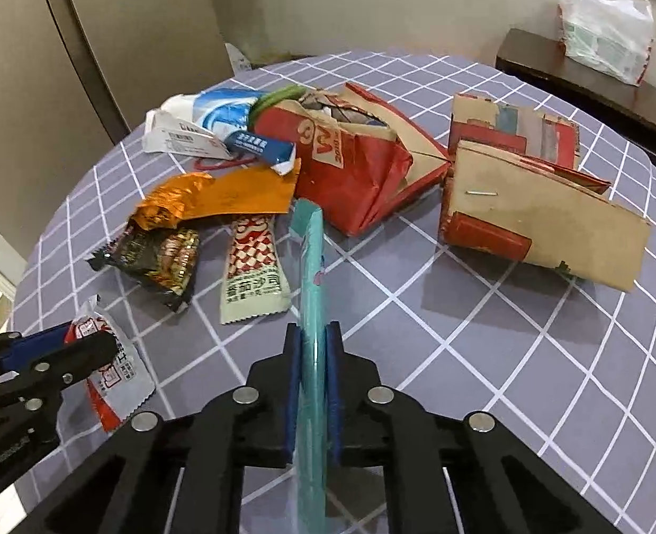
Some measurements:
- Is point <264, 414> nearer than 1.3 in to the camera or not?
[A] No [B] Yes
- A
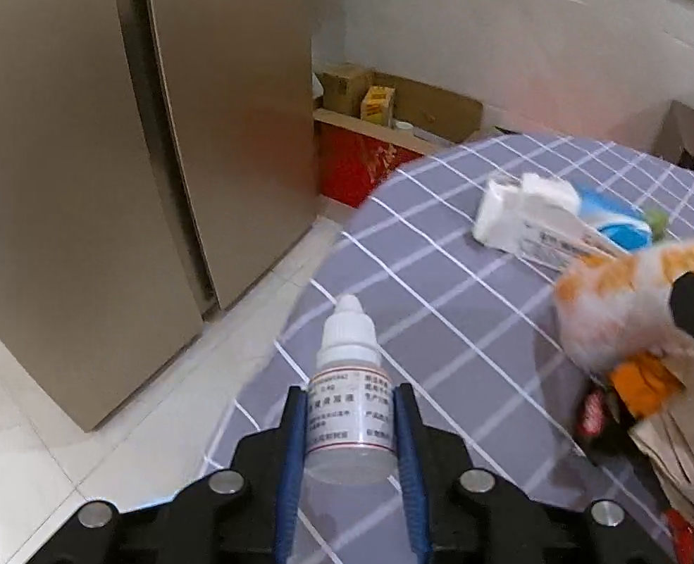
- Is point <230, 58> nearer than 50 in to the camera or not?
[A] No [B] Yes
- B
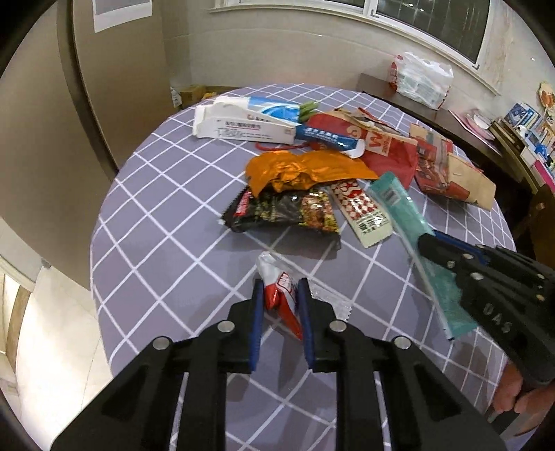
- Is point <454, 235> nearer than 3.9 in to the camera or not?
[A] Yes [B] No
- B
